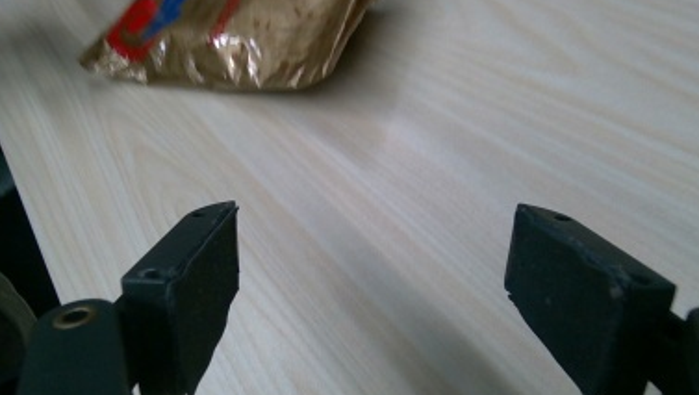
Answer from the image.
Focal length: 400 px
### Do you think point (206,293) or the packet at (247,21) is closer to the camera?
point (206,293)

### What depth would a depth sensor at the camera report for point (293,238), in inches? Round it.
7 inches

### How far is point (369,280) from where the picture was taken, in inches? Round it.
6 inches

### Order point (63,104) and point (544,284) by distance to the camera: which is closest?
point (544,284)

